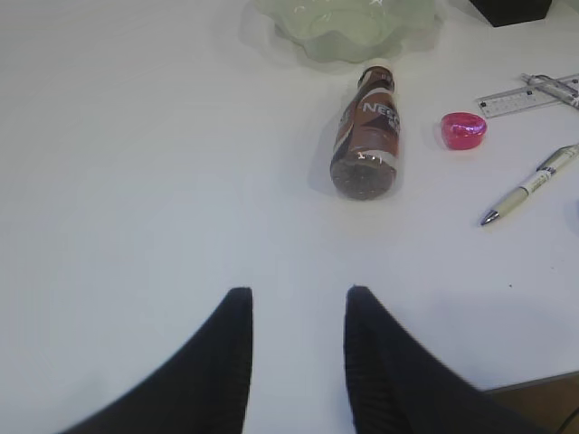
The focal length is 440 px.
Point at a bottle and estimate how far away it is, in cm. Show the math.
Pixel: (366, 136)
Edges: (338, 127), (399, 139)
Size in pixels = √((399 - 338)² + (139 - 127)²) = 62 px
Actual size ≈ 5.5 cm
Depth = focal length × actual size / size in pixels = 440 × 5.5 / 62 = 39.0 cm
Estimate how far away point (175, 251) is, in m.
0.386
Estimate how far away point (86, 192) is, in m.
0.430
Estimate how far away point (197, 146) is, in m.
0.462
